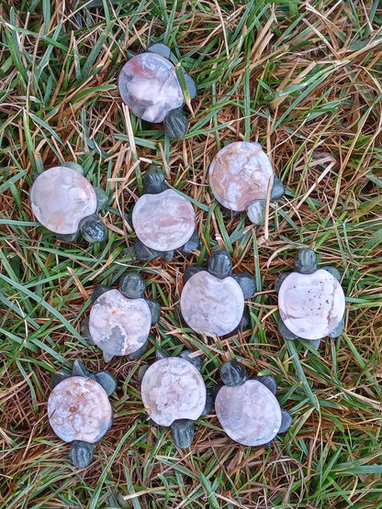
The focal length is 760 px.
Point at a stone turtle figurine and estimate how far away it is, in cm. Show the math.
Pixel: (81, 409)
Opposite edges: (79, 468), (82, 362)
Size in pixels = √((82 − 79)² + (468 − 362)²) = 106 px
True size ≈ 5.0 cm
Distance = focal length × true size / size in pixels = 760 × 5.0 / 106 = 35.8 cm
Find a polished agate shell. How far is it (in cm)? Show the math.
Pixel: (173, 391)
Opposite edges: (163, 359), (181, 418)
Size in pixels = √((181 − 163)² + (418 − 359)²) = 62 px
True size ≈ 2.9 cm
Distance = focal length × true size / size in pixels = 760 × 2.9 / 62 = 35.5 cm
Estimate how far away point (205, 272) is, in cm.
35.6
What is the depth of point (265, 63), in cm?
35.9
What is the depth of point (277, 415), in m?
0.353
